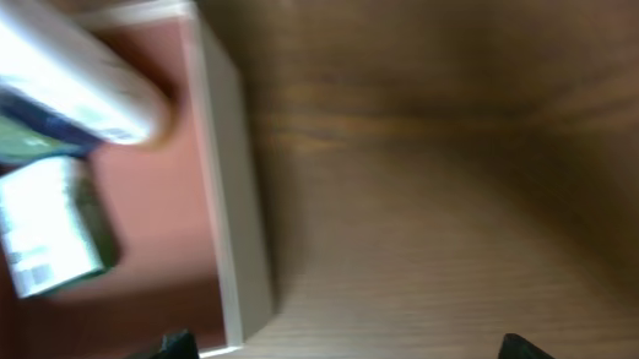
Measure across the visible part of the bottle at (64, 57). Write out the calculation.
Actual span ~ 4.4 cm
Opposite edges: (36, 104), (81, 30)
Apparent span = sqrt((81 - 36)**2 + (104 - 30)**2) = 87 px
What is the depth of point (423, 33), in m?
0.30
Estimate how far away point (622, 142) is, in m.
0.29
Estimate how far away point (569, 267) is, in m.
0.28
